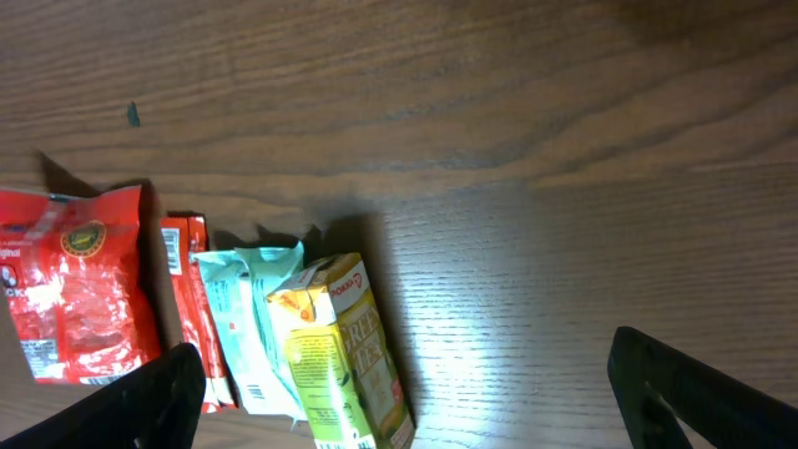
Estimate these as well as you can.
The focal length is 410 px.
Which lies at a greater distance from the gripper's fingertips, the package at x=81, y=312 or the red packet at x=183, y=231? package
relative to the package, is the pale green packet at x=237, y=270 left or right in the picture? right
